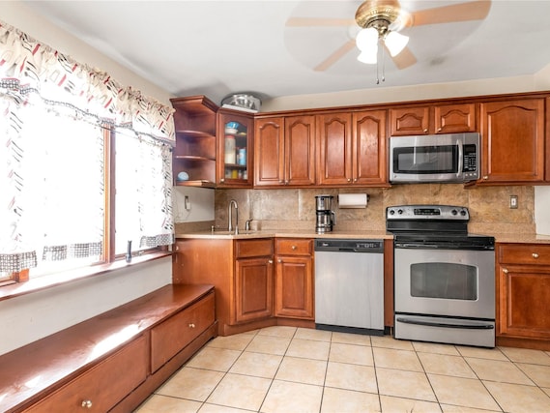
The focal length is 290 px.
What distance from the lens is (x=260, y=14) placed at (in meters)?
1.79

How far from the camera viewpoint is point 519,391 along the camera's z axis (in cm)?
179

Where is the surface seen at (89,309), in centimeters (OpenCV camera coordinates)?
(-120, 67, 189)

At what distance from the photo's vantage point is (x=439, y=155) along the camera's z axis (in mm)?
2662

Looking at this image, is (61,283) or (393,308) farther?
(393,308)

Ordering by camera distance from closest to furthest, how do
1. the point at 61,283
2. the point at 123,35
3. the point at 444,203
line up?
the point at 61,283 → the point at 123,35 → the point at 444,203

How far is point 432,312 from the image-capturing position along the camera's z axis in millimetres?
2470

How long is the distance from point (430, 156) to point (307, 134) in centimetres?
118

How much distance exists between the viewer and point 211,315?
8.44ft

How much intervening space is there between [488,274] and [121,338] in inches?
107

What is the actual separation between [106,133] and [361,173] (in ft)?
7.28

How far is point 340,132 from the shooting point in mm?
2897

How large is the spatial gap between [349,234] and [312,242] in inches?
13.8

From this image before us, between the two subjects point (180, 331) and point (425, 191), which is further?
point (425, 191)

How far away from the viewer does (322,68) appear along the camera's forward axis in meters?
2.54

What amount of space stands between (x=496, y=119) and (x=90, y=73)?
3.21 meters

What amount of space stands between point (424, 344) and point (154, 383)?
83.4 inches

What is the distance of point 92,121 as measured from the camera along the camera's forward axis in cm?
190

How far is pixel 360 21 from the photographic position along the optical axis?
5.65 ft

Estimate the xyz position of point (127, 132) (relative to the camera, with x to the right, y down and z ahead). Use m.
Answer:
(-1.13, -0.56, 2.23)

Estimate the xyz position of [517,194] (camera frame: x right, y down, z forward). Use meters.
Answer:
(2.37, -0.11, 2.81)

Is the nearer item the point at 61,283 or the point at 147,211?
the point at 61,283

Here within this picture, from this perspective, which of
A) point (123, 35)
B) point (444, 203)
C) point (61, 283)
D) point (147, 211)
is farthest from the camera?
point (444, 203)
